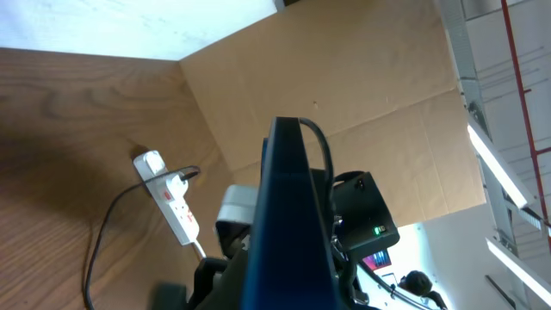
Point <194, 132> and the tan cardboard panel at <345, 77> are 0.488 metres apart.
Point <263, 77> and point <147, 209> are 0.538 metres apart.
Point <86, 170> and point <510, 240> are 4.416 metres apart.
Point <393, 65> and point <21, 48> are 0.837 metres apart.
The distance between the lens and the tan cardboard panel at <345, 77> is 0.855 metres.
